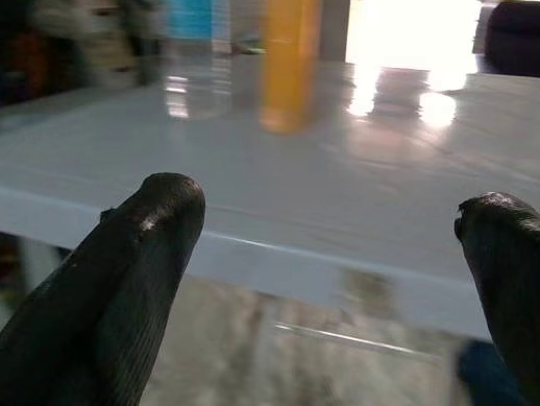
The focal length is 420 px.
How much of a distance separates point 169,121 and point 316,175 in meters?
0.196

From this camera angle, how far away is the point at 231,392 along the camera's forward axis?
37.61 inches

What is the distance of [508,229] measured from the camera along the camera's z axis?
81mm

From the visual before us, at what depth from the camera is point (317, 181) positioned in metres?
0.322

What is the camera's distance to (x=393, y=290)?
8.68 inches

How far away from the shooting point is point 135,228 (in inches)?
2.88

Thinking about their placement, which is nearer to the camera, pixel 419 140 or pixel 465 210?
pixel 465 210

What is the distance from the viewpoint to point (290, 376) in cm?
99.5

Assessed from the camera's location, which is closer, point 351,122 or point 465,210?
point 465,210

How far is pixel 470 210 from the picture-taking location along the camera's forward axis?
97 millimetres

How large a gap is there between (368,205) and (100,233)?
23.4 centimetres

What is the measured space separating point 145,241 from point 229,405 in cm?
95.6

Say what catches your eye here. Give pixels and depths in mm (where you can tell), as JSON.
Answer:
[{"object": "pale table", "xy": [396, 189], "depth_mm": 310}, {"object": "water bottle", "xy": [191, 26]}, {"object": "orange bottle", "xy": [289, 48], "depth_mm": 390}]

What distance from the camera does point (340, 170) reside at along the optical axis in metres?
0.341

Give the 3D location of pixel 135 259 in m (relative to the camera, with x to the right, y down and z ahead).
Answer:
(-0.021, 0.009, 0.068)

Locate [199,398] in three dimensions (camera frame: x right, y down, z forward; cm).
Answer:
(-15.1, 42.1, 94.3)

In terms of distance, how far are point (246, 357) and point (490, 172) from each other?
83.6 cm

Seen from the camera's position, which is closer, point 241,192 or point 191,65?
point 241,192
